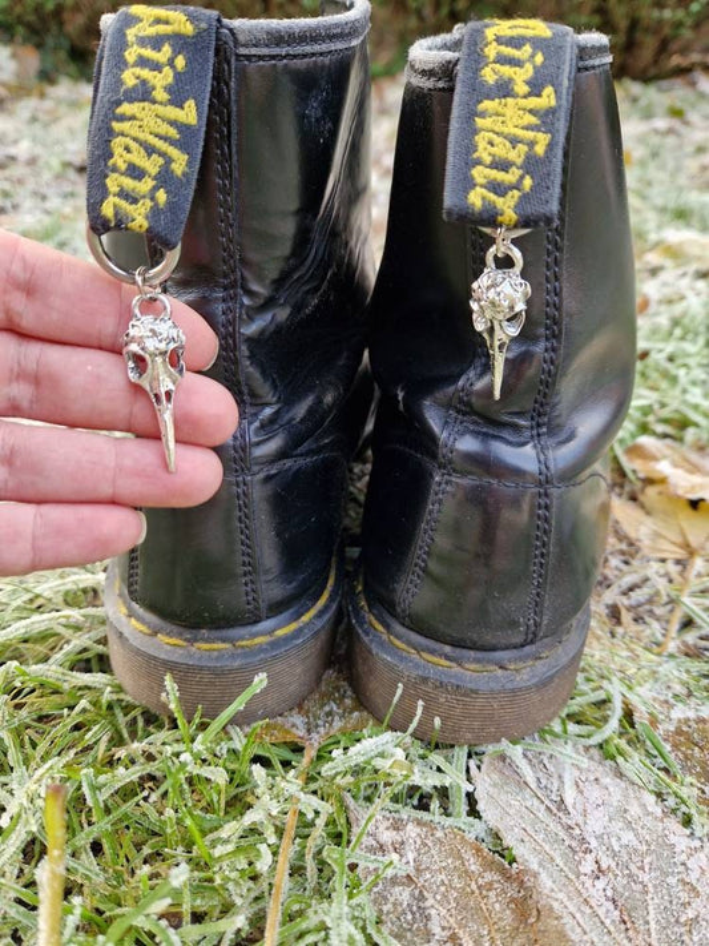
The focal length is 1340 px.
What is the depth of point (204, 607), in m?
0.38
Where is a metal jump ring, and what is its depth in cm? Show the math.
Location: (131, 274)
Endpoints: (91, 252), (172, 273)
Span in the image = √((172 − 91)² + (273 − 252)²) = 84 px
Physical span ≈ 2.1 cm
Distance = focal length × physical span ÷ span in the image = 1340 × 2.1 ÷ 84 = 33.5 cm
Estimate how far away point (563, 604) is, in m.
0.39
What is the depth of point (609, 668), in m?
0.43
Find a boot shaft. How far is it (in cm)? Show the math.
Location: (276, 319)
Endpoints: (238, 623), (323, 5)
Span in the image = √((323 − 238)² + (623 − 5)²) = 624 px
Physical span ≈ 17.2 cm
Distance = focal length × physical span ÷ span in the image = 1340 × 17.2 ÷ 624 = 36.9 cm
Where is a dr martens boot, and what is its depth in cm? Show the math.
Location: (495, 382)
Endpoints: (463, 739), (527, 20)
Span in the image = √((527 − 463)² + (739 − 20)²) = 722 px
Physical span ≈ 19.8 cm
Distance = focal length × physical span ÷ span in the image = 1340 × 19.8 ÷ 722 = 36.7 cm
